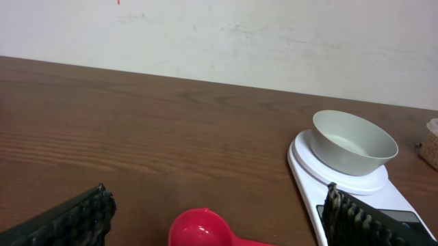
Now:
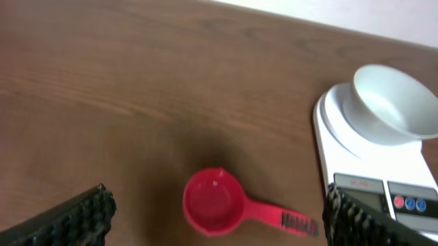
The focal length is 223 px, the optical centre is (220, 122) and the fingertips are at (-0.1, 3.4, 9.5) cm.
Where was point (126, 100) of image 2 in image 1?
[109, 159]
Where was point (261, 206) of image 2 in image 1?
[250, 242]
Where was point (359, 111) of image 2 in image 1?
[326, 148]
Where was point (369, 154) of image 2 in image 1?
[346, 185]
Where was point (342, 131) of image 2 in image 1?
[317, 168]
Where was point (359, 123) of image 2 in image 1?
[330, 159]
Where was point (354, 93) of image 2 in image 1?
[316, 132]
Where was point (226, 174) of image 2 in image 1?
[210, 213]
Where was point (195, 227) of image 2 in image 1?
out of view
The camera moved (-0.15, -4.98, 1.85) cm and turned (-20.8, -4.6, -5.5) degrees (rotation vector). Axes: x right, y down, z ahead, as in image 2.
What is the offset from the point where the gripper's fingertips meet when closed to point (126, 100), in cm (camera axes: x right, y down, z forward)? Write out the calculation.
Match in image 1: (109, 159)
Lens distortion: small
Without the rotation = (109, 159) rotated by (20.8, 4.6, 5.5) degrees = (130, 67)
Parallax in y = 67 − 100 = -33 px
Pixels from centre = 67 − 122 = -55 px
Depth = (focal length × move down − pixels from centre × move ahead) / parallax = (223 × (-4.98) − (-55) × 1.85) / (-33) = (-1110.54 − (-101.75)) / (-33) = -1008.79 / (-33) = 30.6 cm
Right of the camera ≈ -13.1 cm
Down from the camera ≈ -3.1 cm
Offset = (right, down, depth) − fingertips = (-13.1, -3.1, 30.6) − (-0.1, 3.4, 9.5) = (-13.0, -6.5, 21.1) cm
Between the fingers? no
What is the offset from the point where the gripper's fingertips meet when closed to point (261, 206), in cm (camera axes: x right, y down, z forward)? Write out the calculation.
Match in image 1: (250, 242)
Lens distortion: small
Without the rotation = (250, 242) rotated by (20.8, 4.6, 5.5) degrees = (257, 155)
Parallax in y = 155 − 206 = -51 px
Pixels from centre = 155 − 122 = 33 px
Depth = (focal length × move down − pixels from centre × move ahead) / parallax = (223 × (-4.98) − 33 × 1.85) / (-51) = (-1110.54 − 61.05) / (-51) = -1171.59 / (-51) = 23.0 cm
Right of the camera = (x − centre x) × depth / focal length = (261 − 220) × 23.0 / 223 = 4.2 cm
Down from the camera = (y − centre y) × depth / focal length = (206 − 122) × 23.0 / 223 = 8.7 cm
Offset = (right, down, depth) − fingertips = (4.2, 8.7, 23.0) − (-0.1, 3.4, 9.5) = (4.3, 5.3, 13.5) cm
Between the fingers? no
